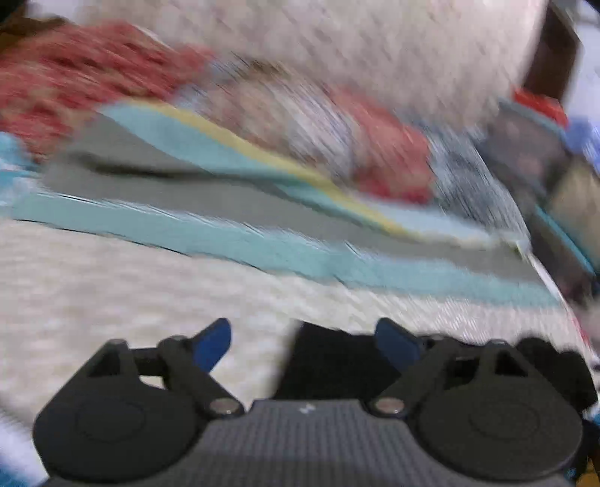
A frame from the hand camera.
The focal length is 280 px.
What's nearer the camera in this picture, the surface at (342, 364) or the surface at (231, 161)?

The surface at (342, 364)

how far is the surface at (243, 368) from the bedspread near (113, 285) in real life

0.204 m

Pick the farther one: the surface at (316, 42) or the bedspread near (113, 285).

The surface at (316, 42)

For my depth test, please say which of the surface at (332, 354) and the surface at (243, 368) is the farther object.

The surface at (332, 354)

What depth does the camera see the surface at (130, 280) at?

0.319 m

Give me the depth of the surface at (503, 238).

0.781 m

